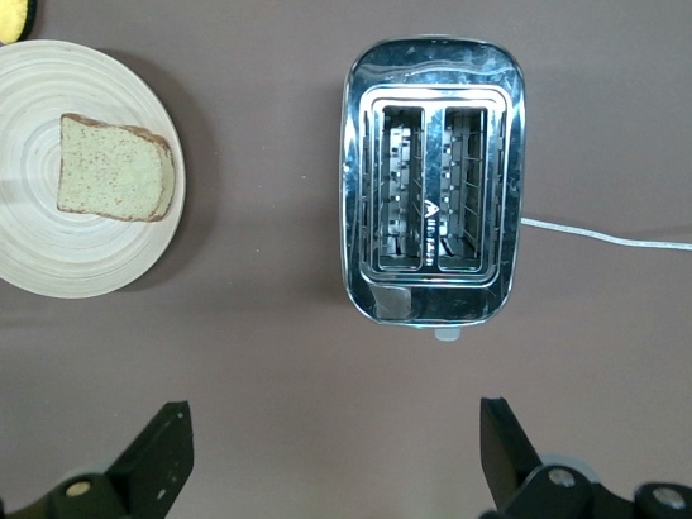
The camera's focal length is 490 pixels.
Prompt: The slice — how wide is it in reality?
Response: 0.14 m

Prompt: What depth does the camera see the plate at?
Response: 0.61 m

Prompt: If I'm looking through this camera, how far away is the slice?
Response: 0.57 m

Prompt: Any idea how far the slice at (x=117, y=174) is from the plate at (x=49, y=252)?
Response: 0.15 m

